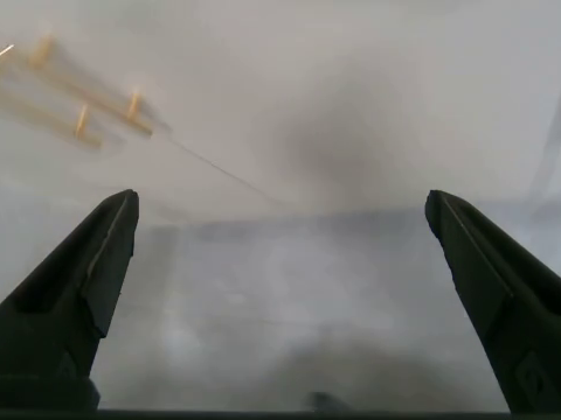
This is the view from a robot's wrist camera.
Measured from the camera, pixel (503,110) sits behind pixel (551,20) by 95 mm.
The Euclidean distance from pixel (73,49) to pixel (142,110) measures 89 mm.
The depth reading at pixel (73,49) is 297 mm.
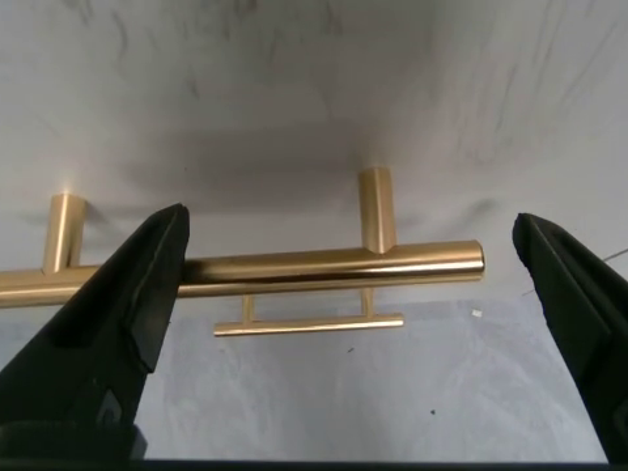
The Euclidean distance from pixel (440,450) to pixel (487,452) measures 51 mm.
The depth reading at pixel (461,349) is 513 mm.
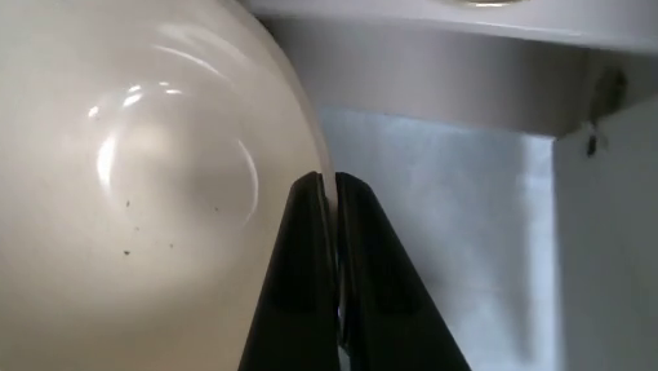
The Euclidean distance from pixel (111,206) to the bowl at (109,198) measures 4 mm.
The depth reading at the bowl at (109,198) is 190 mm.
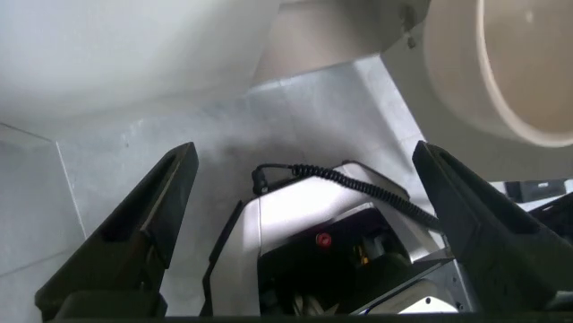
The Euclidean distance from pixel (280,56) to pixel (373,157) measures 388 mm.
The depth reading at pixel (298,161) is 782 mm.
